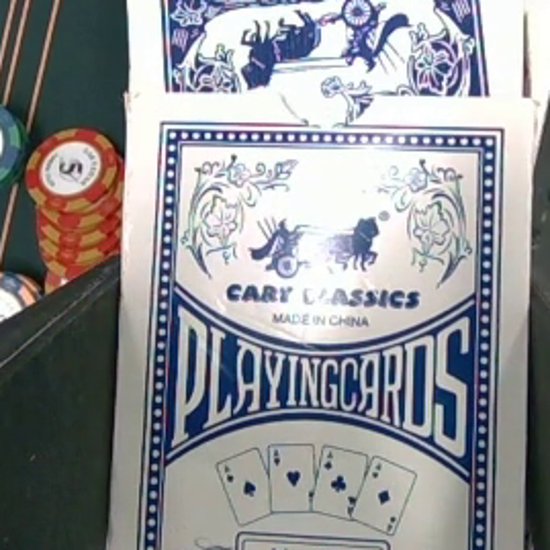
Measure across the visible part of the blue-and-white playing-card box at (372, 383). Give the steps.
Physical size ≈ 6.3 cm
Edges: (119, 377), (524, 387)
Size in pixels = √((524 - 119)² + (387 - 377)²) = 405 px
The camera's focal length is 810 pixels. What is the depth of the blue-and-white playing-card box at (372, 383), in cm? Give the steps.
Depth = focal length · physical size / size in pixels = 810 · 6.3 / 405 = 12.6 cm
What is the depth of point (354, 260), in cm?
12.6
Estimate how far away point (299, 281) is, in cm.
12.6
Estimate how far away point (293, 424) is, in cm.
12.4
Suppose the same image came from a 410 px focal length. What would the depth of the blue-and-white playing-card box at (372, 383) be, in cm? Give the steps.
Depth = focal length · physical size / size in pixels = 410 · 6.3 / 405 = 6.4 cm
